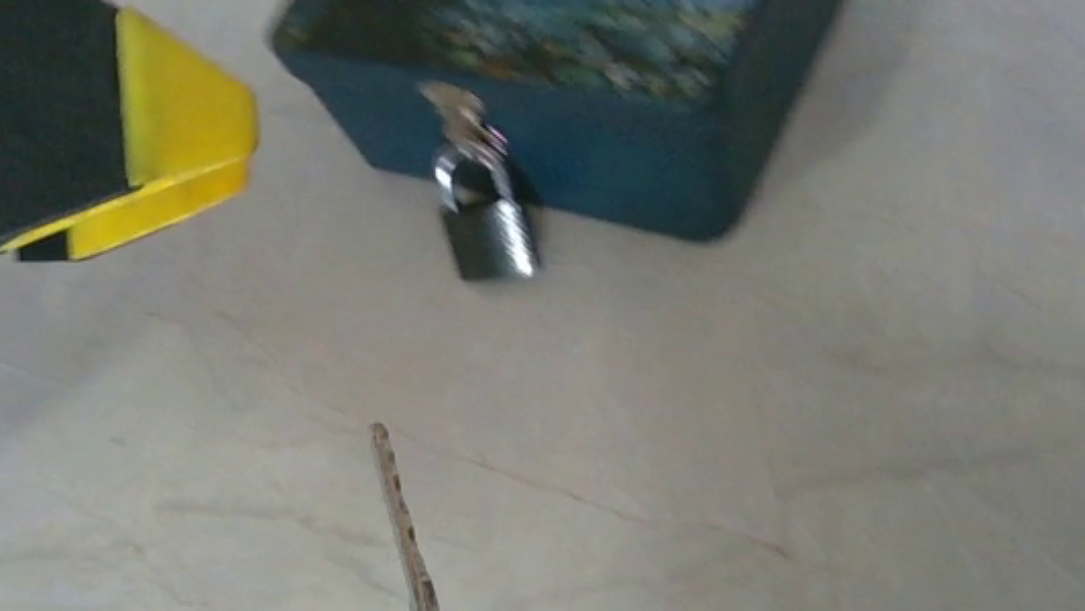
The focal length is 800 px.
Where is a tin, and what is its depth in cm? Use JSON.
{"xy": [621, 9], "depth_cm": 23.0}
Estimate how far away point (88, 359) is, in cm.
37.6
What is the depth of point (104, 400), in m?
0.36
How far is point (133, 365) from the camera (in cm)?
36.3
